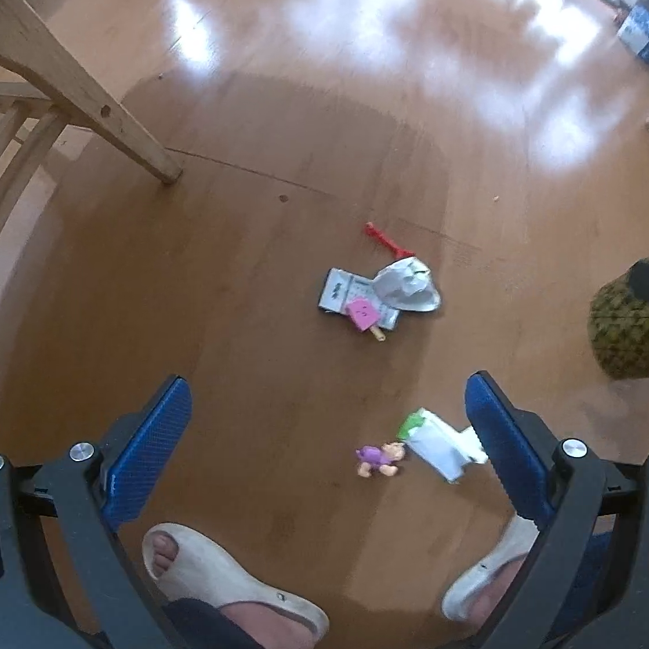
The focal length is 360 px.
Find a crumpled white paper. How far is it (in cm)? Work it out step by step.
Position in the image: (408, 284)
Endpoints: (379, 299), (432, 279)
Size in pixels = sqrt((432 - 379)**2 + (299 - 279)**2) = 57 px
Real size ~ 7.3 cm
Distance = focal length * real size / size in pixels = 360 * 7.3 / 57 = 46.1 cm
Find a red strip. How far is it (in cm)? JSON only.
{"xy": [387, 242], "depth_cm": 50.2}
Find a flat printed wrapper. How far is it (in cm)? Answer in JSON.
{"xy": [343, 297], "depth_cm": 45.8}
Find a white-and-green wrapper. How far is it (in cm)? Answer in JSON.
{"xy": [435, 444], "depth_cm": 39.7}
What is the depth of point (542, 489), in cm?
6.0
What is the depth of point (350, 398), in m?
0.43
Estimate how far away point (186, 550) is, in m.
0.31
